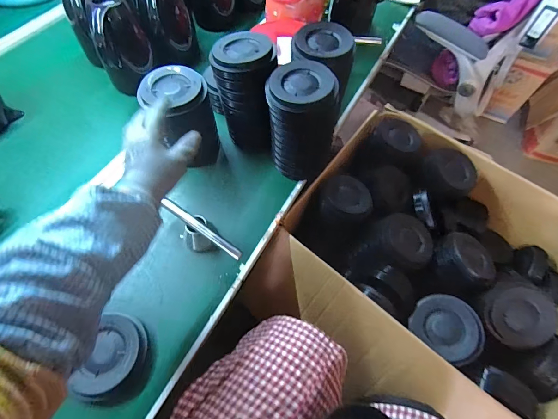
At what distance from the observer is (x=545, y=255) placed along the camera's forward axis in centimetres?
74.9

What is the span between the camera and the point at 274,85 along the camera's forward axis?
521 mm

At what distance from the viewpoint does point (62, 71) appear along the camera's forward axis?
2.589 ft

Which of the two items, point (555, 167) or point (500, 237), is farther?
point (555, 167)

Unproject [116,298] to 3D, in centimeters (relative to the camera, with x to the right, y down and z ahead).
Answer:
(-27.5, 14.9, 51.9)

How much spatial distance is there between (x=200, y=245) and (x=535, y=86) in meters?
1.909

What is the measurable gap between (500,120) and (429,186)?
144.7 cm

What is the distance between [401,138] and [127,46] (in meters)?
0.680

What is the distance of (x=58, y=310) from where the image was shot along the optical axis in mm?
276

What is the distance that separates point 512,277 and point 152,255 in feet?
2.674

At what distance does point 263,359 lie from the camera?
41.7 centimetres

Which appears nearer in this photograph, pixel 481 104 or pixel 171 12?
pixel 171 12

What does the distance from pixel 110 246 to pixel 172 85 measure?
354mm

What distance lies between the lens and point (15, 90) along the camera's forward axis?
713 mm

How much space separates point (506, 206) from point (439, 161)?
0.893 feet

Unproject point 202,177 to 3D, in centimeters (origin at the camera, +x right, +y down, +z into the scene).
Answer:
(-16.0, -6.6, 64.2)

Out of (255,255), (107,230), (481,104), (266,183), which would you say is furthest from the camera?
(481,104)

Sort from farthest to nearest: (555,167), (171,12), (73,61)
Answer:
(555,167)
(73,61)
(171,12)

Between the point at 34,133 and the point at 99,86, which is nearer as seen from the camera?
the point at 34,133

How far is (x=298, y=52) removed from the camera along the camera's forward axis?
1.908 feet

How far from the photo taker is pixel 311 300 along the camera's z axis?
62.4 centimetres

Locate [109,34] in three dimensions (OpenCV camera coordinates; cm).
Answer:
(-35.7, -36.6, 64.4)

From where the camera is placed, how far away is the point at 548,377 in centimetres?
54.7
